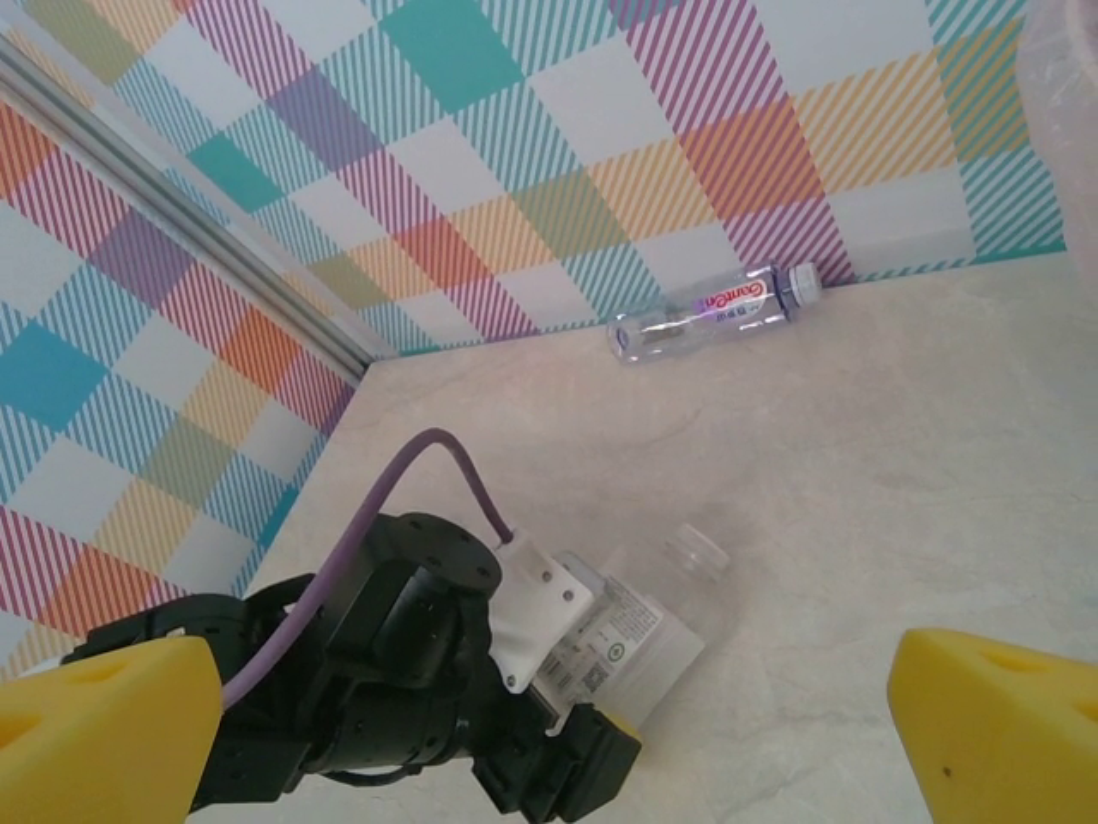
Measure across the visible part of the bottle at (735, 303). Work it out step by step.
Physical size ≈ 18.5 cm
Endpoints: (609, 342), (820, 278)
Size in the image = sqrt((820 - 609)^2 + (342 - 278)^2) = 220 px
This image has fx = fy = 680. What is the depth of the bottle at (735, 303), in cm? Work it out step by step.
Depth = focal length * physical size / size in the image = 680 * 18.5 / 220 = 57.2 cm
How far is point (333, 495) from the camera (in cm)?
80.9
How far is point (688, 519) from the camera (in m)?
0.509
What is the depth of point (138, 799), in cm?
7.7
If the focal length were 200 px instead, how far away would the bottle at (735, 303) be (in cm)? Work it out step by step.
Depth = focal length * physical size / size in the image = 200 * 18.5 / 220 = 16.8 cm
